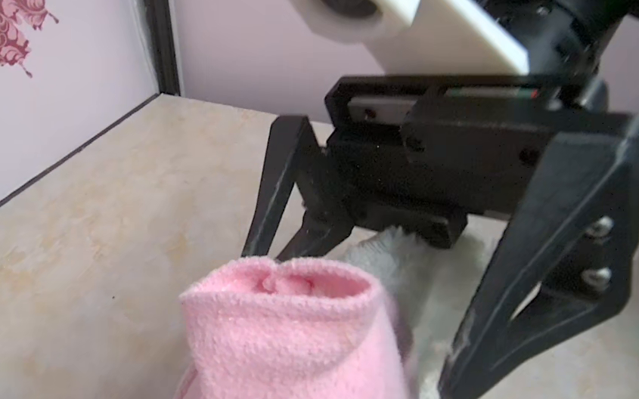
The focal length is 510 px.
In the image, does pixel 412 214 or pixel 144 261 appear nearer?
pixel 412 214

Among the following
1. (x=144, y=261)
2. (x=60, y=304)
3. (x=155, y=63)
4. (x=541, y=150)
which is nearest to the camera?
(x=541, y=150)

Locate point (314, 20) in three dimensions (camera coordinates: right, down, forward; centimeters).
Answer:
(-0.3, -5.3, 17.1)

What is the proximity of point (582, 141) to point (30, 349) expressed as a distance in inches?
17.83

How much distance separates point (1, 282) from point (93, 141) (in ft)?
1.088

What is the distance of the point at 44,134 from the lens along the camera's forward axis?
0.708 metres

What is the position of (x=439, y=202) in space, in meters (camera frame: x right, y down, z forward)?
(0.047, 0.002, 0.231)

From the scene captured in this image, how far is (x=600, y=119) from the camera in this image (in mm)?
171

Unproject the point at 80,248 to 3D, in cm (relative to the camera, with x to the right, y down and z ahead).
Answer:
(-27.7, 5.2, 54.3)

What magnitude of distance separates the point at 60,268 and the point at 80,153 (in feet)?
0.843

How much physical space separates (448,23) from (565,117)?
4.3 centimetres

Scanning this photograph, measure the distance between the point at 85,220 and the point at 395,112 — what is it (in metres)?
0.490

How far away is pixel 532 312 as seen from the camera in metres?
0.187

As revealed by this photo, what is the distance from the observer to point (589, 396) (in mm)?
434

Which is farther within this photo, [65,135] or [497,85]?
[65,135]

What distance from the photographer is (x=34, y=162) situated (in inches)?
27.46

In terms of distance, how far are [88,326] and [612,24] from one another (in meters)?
0.435

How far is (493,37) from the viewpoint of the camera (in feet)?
0.600

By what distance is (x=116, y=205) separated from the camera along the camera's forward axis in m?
0.614

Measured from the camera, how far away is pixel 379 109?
8.69 inches

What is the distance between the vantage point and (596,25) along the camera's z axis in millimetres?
240

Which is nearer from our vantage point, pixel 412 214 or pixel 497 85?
pixel 497 85

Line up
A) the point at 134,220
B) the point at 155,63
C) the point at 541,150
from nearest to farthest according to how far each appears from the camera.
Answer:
1. the point at 541,150
2. the point at 134,220
3. the point at 155,63
